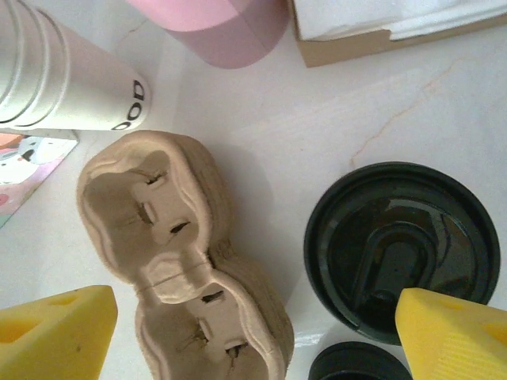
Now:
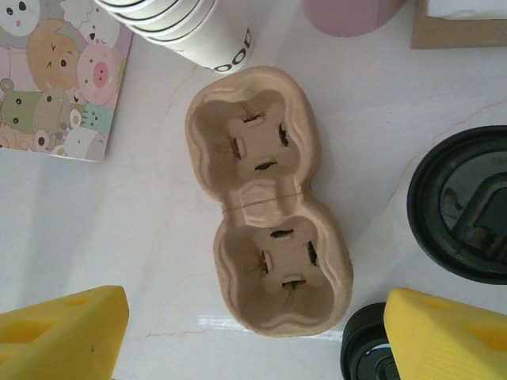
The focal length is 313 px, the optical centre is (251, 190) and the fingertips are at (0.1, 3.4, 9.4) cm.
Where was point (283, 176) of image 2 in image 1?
[190, 242]
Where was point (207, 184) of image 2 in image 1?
[114, 266]
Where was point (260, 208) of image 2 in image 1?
[170, 285]
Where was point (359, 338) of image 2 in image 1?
out of view
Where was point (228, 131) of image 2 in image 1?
[134, 197]
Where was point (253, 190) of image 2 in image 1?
[159, 266]
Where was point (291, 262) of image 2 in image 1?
[229, 325]
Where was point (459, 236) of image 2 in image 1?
[355, 306]
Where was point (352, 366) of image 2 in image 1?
out of view
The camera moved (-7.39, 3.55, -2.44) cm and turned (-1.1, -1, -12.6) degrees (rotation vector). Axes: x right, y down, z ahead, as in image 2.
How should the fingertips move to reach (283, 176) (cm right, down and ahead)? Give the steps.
In image 1: (190, 242)
Lens distortion: small
Without the rotation = (190, 242) rotated by (1.1, 1, 12.6) degrees = (187, 222)
Disparity in x = 187 − 283 = -96 px
Pixels from centre = 187 − 251 = -64 px
Depth = (focal length × move right − pixels from centre × move ahead) / disparity = (313 × (-7.39) − (-64) × (-2.44)) / (-96) = (-2313.07 − 156.16) / (-96) = -2469.23 / (-96) = 25.7 cm
Right of the camera = (x − centre x) × depth / focal length = (283 − 251) × 25.7 / 313 = 2.6 cm
Down from the camera = (y − centre y) × depth / focal length = (176 − 190) × 25.7 / 313 = -1.1 cm
From the fingertips = (right, down, depth) − fingertips = (2.6, -1.1, 25.7) − (0.1, 3.4, 9.4) = (2.5, -4.5, 16.3) cm
If I closed now, would that point be between the fingertips? no
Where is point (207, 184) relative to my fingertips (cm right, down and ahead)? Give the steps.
In image 1: (114, 266)
Lens distortion: small
Without the rotation = (114, 266) rotated by (1.1, 1, 12.6) degrees = (108, 228)
Disparity in x = 108 − 207 = -99 px
Pixels from centre = 108 − 251 = -143 px
Depth = (focal length × move right − pixels from centre × move ahead) / disparity = (313 × (-7.39) − (-143) × (-2.44)) / (-99) = (-2313.07 − 348.92) / (-99) = -2661.99 / (-99) = 26.9 cm
Right of the camera = (x − centre x) × depth / focal length = (207 − 251) × 26.9 / 313 = -3.8 cm
Down from the camera = (y − centre y) × depth / focal length = (184 − 190) × 26.9 / 313 = -0.5 cm
From the fingertips = (right, down, depth) − fingertips = (-3.8, -0.5, 26.9) − (0.1, 3.4, 9.4) = (-3.9, -3.9, 17.5) cm
If I closed now, would that point be between the fingertips? no
